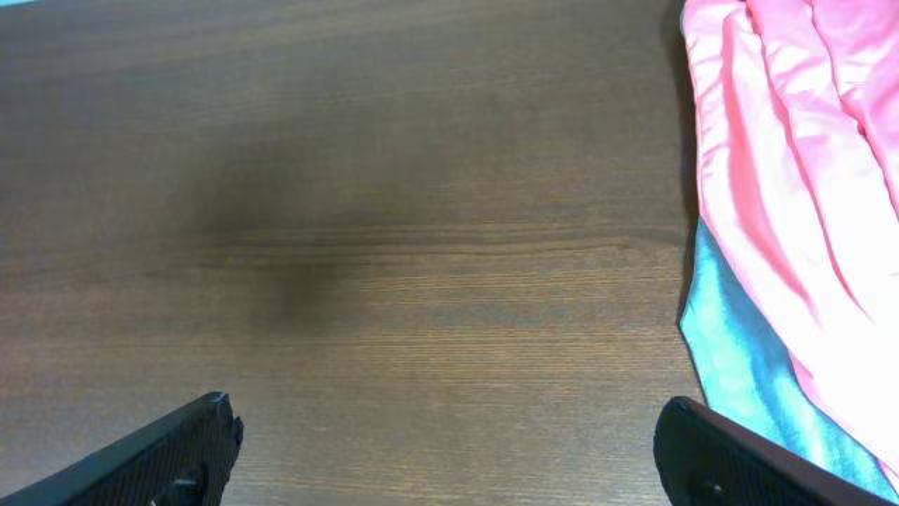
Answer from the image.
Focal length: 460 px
What lateral offset separates the cloth located at 794,58 from the gripper's fingertips in cm? Just the number. Use signs: + is right.

+27.2

As seen by the hand camera, should the hand move up or down to line up on the cloth located at 794,58?

up

how far ahead along the gripper direction is the cloth located at 794,58
Measure in cm. Just the number.

31.6

